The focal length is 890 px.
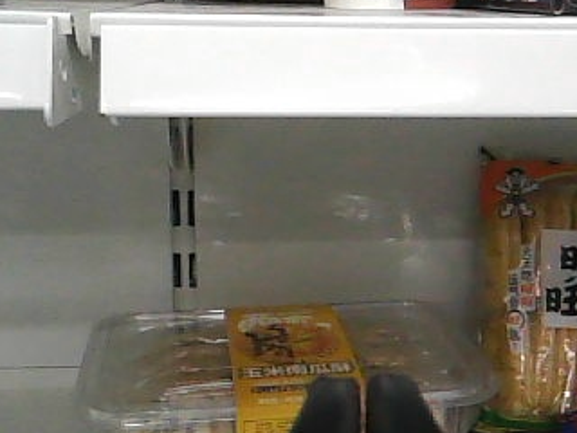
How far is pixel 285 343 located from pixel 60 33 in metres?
0.294

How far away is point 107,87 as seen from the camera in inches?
10.85

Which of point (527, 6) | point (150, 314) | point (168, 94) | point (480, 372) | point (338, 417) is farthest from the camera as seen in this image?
point (150, 314)

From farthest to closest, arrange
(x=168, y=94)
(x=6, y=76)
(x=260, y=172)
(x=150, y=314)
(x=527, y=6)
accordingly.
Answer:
1. (x=260, y=172)
2. (x=150, y=314)
3. (x=527, y=6)
4. (x=6, y=76)
5. (x=168, y=94)

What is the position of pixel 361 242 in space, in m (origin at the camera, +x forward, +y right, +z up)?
(0.683, 0.057, -0.021)

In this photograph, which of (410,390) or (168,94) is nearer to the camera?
(410,390)

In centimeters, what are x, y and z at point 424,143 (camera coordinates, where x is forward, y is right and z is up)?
(66.6, 10.3, 5.5)

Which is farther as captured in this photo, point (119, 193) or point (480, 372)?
point (119, 193)

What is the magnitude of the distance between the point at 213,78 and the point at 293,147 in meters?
0.388

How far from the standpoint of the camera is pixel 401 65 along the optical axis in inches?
10.98

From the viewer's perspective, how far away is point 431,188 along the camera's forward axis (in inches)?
26.54

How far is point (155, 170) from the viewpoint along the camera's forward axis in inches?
26.36

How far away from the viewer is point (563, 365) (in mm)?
619

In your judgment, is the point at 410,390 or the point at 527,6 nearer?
the point at 410,390

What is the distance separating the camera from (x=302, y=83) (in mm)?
278

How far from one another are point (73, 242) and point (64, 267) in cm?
2.2

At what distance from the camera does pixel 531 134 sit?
66.6 cm

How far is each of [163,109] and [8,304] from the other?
467 millimetres

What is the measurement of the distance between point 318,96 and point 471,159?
1.352 ft

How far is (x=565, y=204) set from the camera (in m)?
0.629

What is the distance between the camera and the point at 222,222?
0.679m

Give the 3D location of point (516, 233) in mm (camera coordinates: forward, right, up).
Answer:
(630, 165, -13)

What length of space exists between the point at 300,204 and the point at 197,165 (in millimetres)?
82
